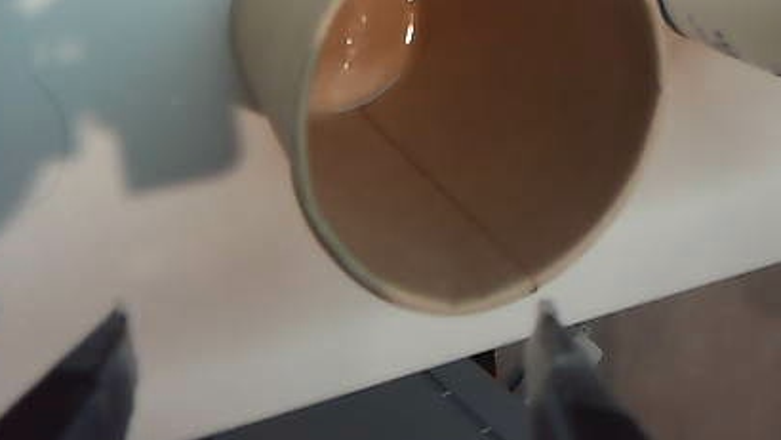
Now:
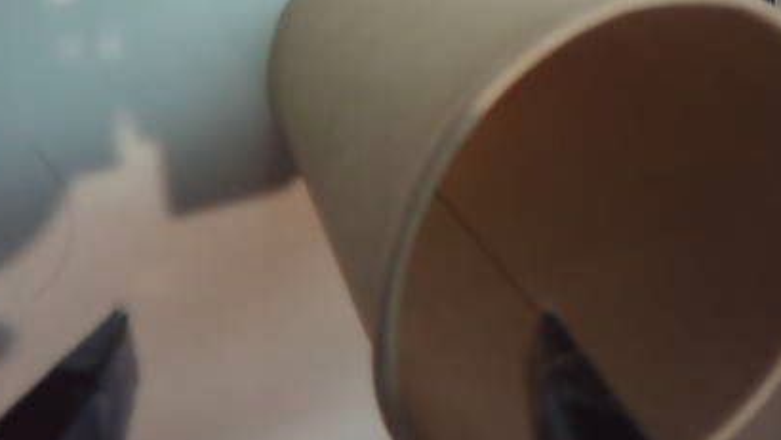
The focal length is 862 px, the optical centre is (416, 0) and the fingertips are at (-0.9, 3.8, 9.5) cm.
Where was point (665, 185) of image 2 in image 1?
[541, 86]
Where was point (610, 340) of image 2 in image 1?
[497, 204]
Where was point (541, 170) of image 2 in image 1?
[453, 96]
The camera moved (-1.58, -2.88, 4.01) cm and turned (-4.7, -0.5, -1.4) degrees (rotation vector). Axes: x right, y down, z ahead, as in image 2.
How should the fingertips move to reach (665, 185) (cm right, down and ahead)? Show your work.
In image 1: (541, 86)
Lens distortion: small
With the camera's turn undone = (541, 86) rotated by (4.7, 0.5, 1.4) degrees = (547, 18)
Parallax in y = 18 − 185 = -167 px
Pixels from centre = 18 − 0 = 18 px
Depth = (focal length × move down − pixels from centre × move ahead) / parallax = (862 × (-2.88) − 18 × 4.01) / (-167) = (-2482.56 − 72.18) / (-167) = -2554.74 / (-167) = 15.3 cm
Right of the camera = (x − centre x) × depth / focal length = (665 − 416) × 15.3 / 862 = 4.4 cm
Down from the camera = (y − centre y) × depth / focal length = (185 − 0) × 15.3 / 862 = 3.3 cm
Offset = (right, down, depth) − fingertips = (4.4, 3.3, 15.3) − (-0.9, 3.8, 9.5) = (5.3, -0.5, 5.8) cm
Is that point where the fingertips would close? no
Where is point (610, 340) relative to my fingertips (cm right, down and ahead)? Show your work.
In image 1: (497, 204)
Lens distortion: small
With the camera's turn undone = (497, 204) rotated by (4.7, 0.5, 1.4) degrees = (499, 133)
Parallax in y = 133 − 340 = -207 px
Pixels from centre = 133 − 0 = 133 px
Depth = (focal length × move down − pixels from centre × move ahead) / parallax = (862 × (-2.88) − 133 × 4.01) / (-207) = (-2482.56 − 533.33) / (-207) = -3015.89 / (-207) = 14.6 cm
Right of the camera = (x − centre x) × depth / focal length = (610 − 416) × 14.6 / 862 = 3.3 cm
Down from the camera = (y − centre y) × depth / focal length = (340 − 0) × 14.6 / 862 = 5.8 cm
Offset = (right, down, depth) − fingertips = (3.3, 5.8, 14.6) − (-0.9, 3.8, 9.5) = (4.2, 2.0, 5.1) cm
Is that point where the fingertips would close? no
